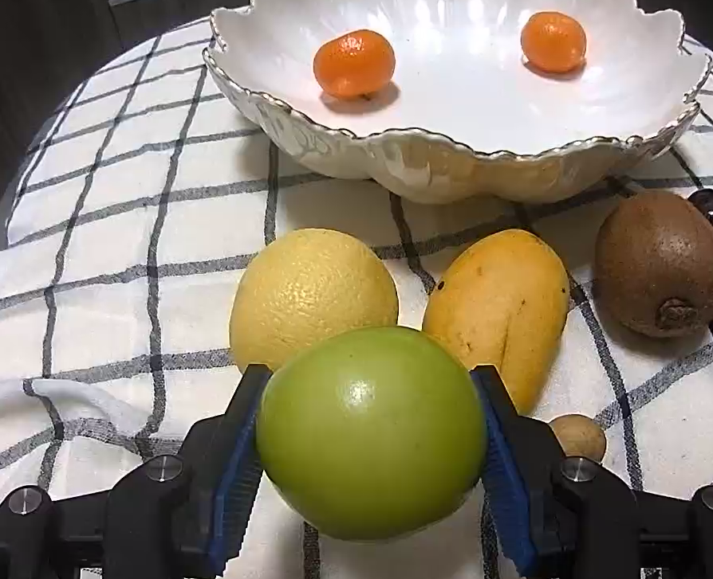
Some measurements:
The distance from the camera to the green apple at (372, 432) is 8 cm.
The estimated depth of the checked cloth at (121, 205) from the camera is 25 cm.
From the lens, the kiwi at (659, 261) is about 15 cm away.
Between the yellow citrus at (313, 297) and the white scalloped bowl at (456, 178), the nearer to the camera turns out to be the yellow citrus.
The spot at pixel (345, 549) is at a depth of 14 cm.
In the real scene, the mango at (500, 309) and the kiwi at (659, 261) are separated by 6 cm, point to point.
The photo places the mango at (500, 309) at a depth of 16 cm.
